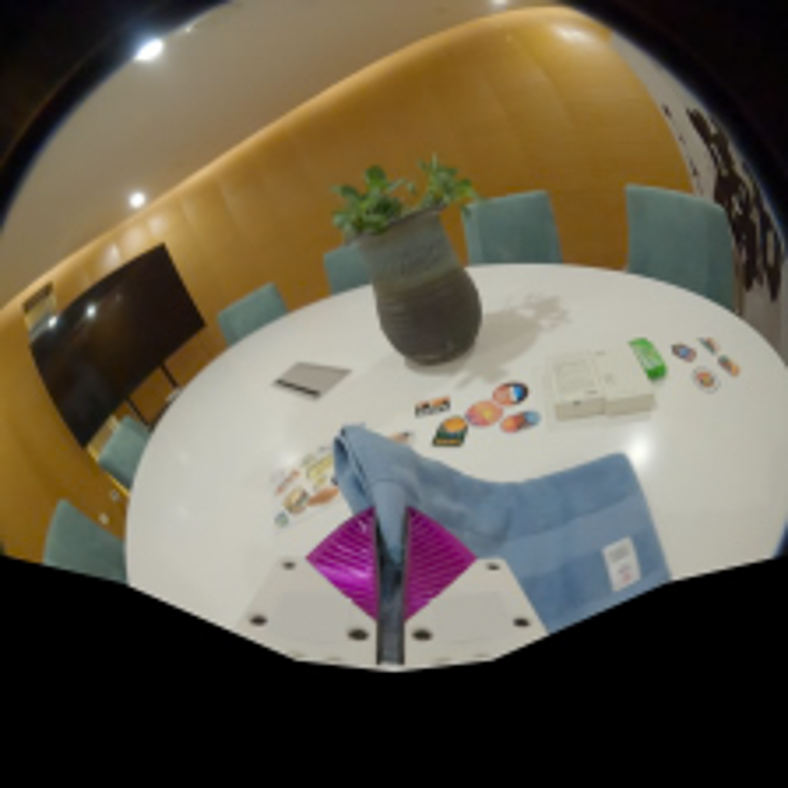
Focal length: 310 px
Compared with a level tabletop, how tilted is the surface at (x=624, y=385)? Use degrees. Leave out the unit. 1
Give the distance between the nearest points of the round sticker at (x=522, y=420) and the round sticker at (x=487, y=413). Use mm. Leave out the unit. 17
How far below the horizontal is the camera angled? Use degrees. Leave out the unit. 31
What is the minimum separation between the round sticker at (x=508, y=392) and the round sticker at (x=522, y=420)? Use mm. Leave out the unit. 30
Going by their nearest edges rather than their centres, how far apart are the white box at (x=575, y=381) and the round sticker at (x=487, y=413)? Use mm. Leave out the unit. 78
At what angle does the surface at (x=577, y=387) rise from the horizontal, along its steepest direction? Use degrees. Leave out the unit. 0
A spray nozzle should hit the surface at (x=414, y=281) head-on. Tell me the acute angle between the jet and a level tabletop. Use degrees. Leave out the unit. 9
